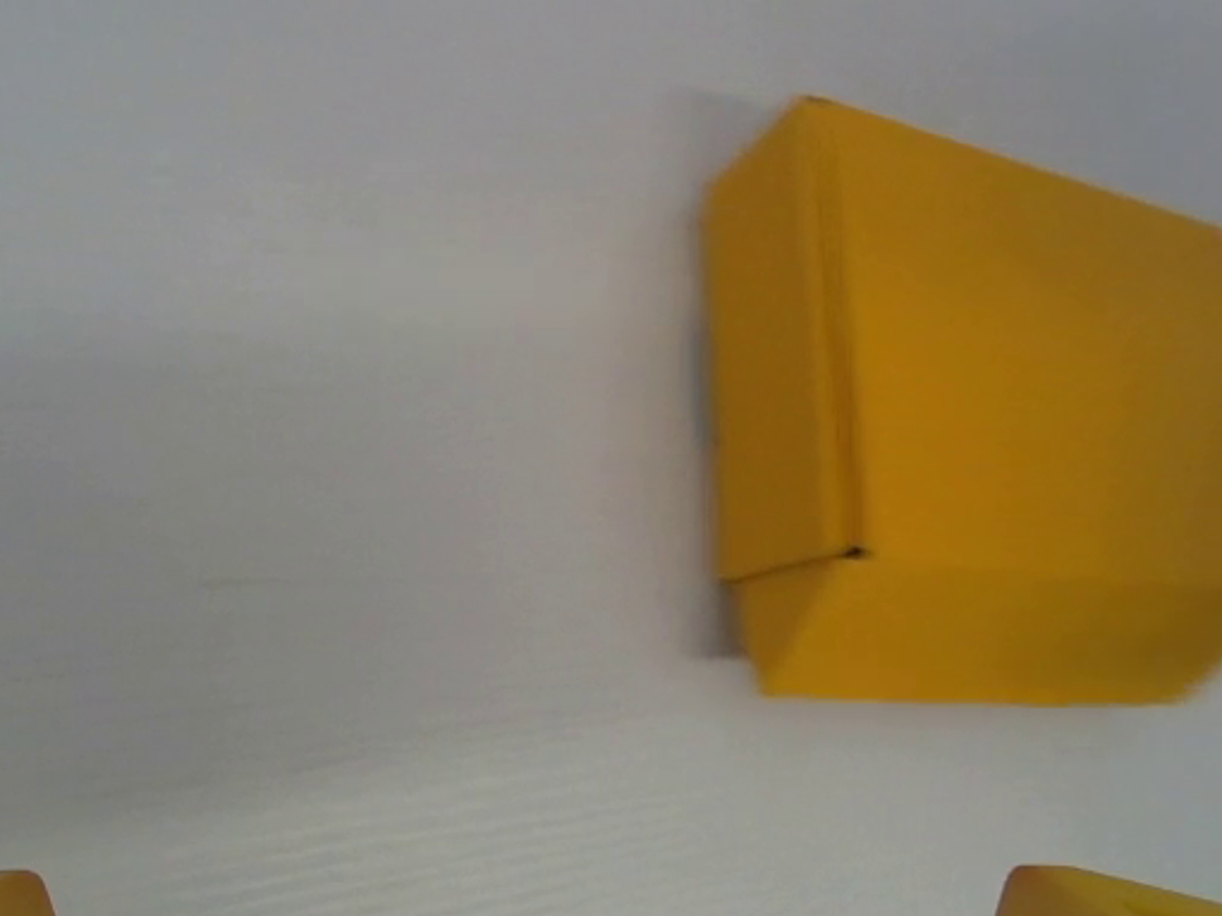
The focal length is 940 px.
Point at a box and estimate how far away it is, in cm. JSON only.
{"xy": [986, 443], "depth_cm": 18.6}
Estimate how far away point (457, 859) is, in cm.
18.7
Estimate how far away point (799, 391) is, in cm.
18.7
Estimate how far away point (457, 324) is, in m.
0.208
